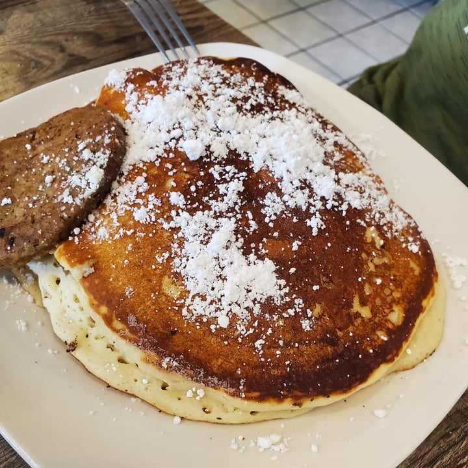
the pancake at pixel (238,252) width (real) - 16.0 cm
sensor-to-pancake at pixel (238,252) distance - 27.6 cm
